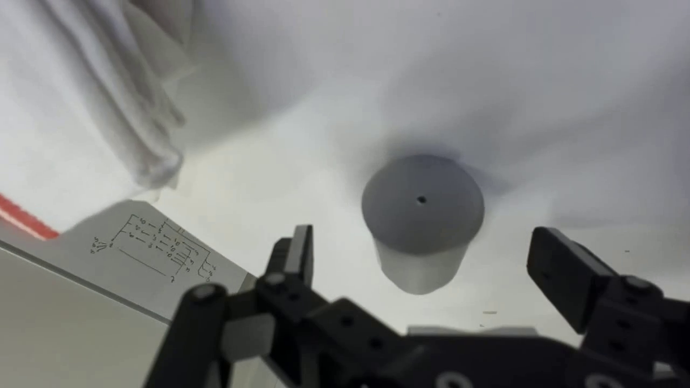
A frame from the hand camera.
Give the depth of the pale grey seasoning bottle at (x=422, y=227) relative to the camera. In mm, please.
approx. 146 mm

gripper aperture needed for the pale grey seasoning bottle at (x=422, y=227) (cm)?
approx. 4.5 cm

